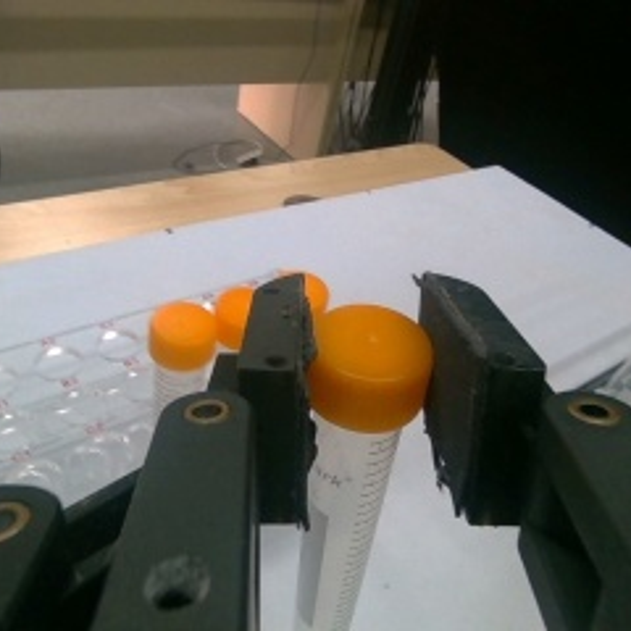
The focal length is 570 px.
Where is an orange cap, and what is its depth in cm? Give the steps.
Position in the image: (372, 366)
Edge pixels: (360, 429), (379, 309)
Span in the image = √((379 − 360)² + (429 − 309)²) = 121 px
Physical span ≈ 2.0 cm
Depth = focal length × physical span ÷ span in the image = 570 × 2.0 ÷ 121 = 9.4 cm
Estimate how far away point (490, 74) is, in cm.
133.5
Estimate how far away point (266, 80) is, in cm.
166.9
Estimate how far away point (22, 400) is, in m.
0.201
